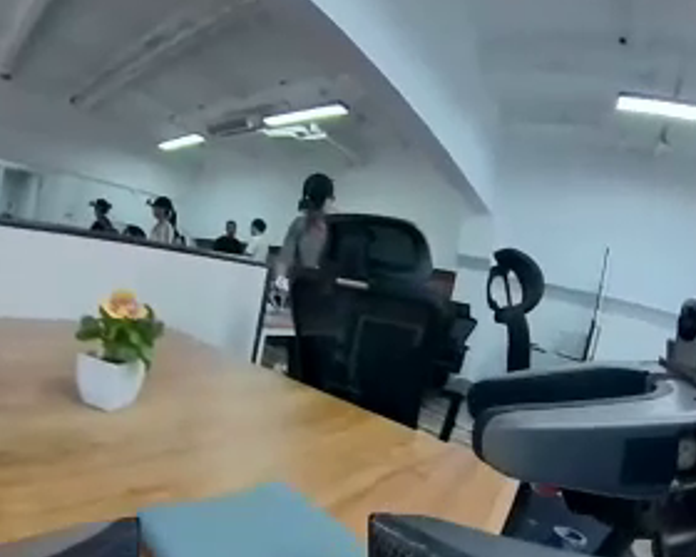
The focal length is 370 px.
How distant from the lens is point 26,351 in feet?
1.627

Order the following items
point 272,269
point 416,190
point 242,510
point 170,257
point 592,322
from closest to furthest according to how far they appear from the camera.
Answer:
point 242,510 < point 170,257 < point 272,269 < point 592,322 < point 416,190

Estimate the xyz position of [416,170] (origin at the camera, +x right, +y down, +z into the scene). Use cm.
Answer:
(88.2, -137.2, 490.0)

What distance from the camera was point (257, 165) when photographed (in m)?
5.759

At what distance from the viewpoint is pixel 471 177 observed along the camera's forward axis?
11.744ft

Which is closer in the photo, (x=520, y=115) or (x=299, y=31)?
(x=299, y=31)

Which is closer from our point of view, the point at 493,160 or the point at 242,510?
the point at 242,510

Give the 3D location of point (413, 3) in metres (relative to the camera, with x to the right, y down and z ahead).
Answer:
(0.516, -1.865, 2.401)

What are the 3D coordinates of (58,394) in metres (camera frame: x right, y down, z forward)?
(-0.378, 0.146, 0.385)

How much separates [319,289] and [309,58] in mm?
3831

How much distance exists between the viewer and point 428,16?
8.543 ft

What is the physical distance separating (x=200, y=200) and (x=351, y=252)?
5227mm

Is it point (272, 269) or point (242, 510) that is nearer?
point (242, 510)

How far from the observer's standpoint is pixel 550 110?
13.097 ft

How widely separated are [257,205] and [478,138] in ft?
10.850

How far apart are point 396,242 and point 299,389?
0.492m

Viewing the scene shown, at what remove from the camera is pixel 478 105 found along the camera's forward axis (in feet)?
11.889

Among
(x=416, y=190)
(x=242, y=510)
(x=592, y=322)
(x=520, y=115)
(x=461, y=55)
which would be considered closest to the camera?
(x=242, y=510)

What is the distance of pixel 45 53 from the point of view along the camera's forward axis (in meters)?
3.788

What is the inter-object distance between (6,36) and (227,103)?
3.088m

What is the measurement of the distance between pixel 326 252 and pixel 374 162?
13.995 feet

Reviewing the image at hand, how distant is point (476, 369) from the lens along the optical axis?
13.678ft

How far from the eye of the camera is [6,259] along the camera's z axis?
67.0cm
